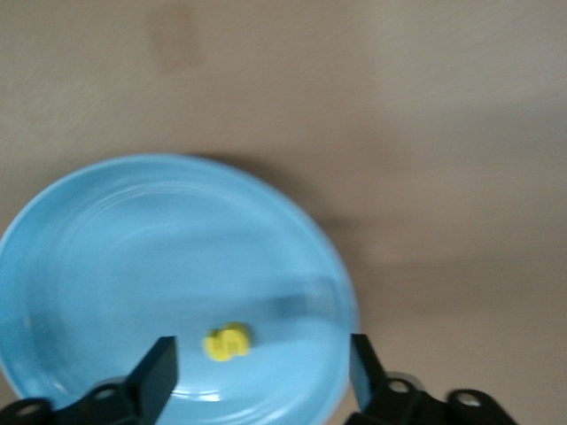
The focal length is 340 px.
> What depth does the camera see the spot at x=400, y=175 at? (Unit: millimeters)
The depth is 182 mm.
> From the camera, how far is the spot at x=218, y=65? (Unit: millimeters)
Depth: 169 mm.
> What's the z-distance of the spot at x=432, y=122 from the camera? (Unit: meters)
Around 0.175 m.
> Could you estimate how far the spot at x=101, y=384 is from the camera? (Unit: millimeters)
Depth: 110 mm.
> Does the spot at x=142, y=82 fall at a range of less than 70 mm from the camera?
no
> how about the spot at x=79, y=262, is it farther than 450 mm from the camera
no
